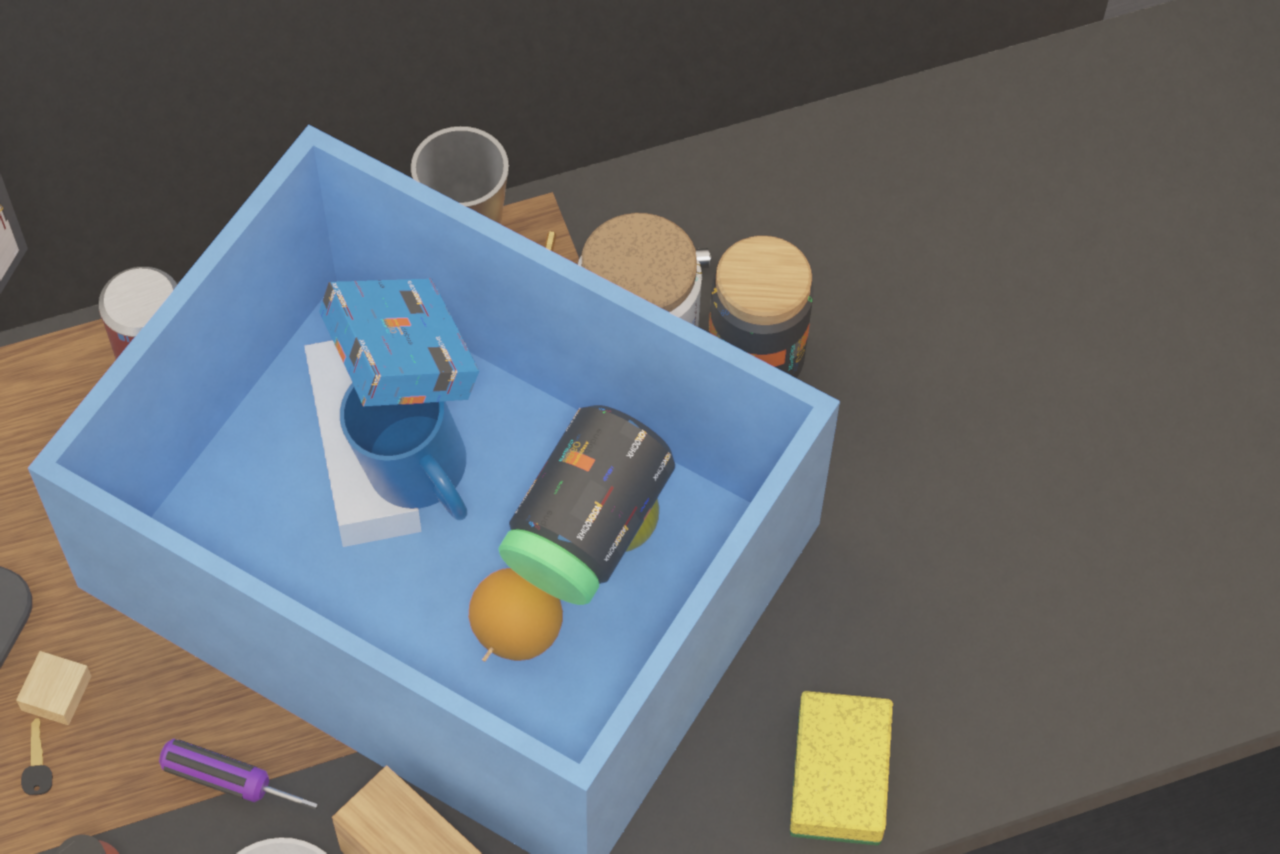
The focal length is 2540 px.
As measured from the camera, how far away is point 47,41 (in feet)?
6.501

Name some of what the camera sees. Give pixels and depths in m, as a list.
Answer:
- jar (764,301): 1.687 m
- box (398,341): 1.600 m

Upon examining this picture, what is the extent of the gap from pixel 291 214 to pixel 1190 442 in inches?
25.06

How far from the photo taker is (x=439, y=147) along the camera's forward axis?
1772 mm

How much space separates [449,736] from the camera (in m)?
1.515

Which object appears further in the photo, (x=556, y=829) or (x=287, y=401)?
(x=287, y=401)

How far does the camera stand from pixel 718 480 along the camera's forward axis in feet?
5.688

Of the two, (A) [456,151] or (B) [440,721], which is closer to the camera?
(B) [440,721]

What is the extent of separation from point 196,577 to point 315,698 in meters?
0.121

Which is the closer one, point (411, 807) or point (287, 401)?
point (411, 807)

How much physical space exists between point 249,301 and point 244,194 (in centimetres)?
56.4

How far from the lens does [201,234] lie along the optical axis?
7.447ft

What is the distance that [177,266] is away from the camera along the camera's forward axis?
229.9 centimetres

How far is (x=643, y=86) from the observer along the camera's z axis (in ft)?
7.574

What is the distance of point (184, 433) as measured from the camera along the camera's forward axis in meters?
1.705

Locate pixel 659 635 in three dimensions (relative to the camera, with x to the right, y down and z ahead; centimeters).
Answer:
(1.3, 13.8, 168.5)

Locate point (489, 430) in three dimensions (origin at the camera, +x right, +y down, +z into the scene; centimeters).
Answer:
(-10.4, 0.2, 175.8)

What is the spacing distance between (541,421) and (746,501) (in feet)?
0.504
